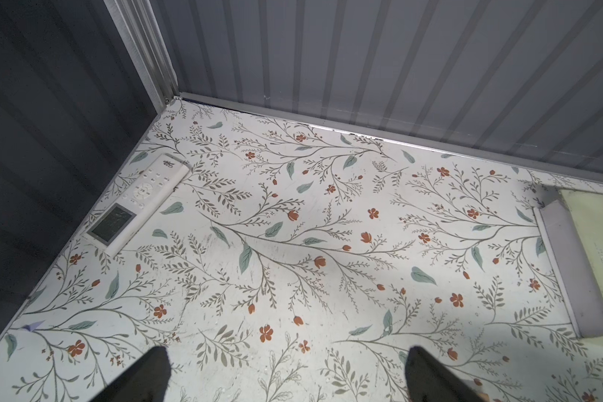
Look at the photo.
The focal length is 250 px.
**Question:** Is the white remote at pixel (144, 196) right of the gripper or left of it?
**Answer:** Left.

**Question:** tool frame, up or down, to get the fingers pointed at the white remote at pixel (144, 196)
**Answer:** Down.

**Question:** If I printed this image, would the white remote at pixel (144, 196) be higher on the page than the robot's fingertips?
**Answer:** Yes.

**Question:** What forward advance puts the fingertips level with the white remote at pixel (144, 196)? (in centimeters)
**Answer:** 26.2 centimeters.

